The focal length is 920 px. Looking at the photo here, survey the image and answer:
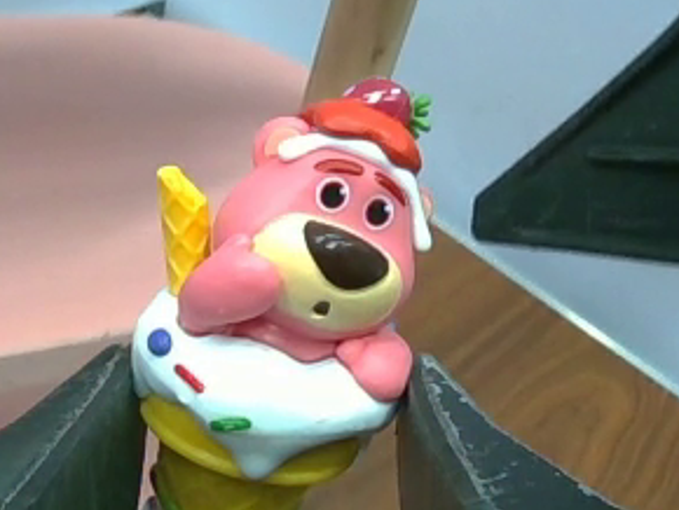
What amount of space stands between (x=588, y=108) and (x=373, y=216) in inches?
4.46

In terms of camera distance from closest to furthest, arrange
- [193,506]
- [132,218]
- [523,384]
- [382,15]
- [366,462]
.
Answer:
[193,506], [132,218], [382,15], [366,462], [523,384]

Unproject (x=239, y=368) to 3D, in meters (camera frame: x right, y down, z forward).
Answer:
(-0.013, 0.015, 0.121)

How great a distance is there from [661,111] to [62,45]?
0.776 ft

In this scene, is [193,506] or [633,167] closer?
[193,506]

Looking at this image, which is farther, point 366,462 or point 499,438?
point 366,462

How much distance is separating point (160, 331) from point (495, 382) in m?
0.458

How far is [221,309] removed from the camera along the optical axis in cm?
11.8

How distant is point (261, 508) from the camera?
0.133m

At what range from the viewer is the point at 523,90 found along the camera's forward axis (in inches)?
25.92

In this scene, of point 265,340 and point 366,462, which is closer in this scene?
point 265,340

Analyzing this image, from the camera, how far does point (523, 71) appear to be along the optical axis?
0.653 m

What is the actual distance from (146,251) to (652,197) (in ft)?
0.479

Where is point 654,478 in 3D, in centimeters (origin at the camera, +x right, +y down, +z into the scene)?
(18.2, 12.9, 53.4)

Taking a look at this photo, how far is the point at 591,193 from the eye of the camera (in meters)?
0.222

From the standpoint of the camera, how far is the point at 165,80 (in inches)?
13.89

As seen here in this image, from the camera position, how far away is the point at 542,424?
544mm

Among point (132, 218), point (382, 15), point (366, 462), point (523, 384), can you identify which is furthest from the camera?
point (523, 384)

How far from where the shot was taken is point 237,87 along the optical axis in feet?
1.190

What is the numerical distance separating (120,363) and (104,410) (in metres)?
0.019

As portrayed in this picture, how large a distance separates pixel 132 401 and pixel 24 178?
17.5cm

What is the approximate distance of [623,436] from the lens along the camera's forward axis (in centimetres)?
55.3

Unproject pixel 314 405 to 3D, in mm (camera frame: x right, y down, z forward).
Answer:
(-3, 20, 121)
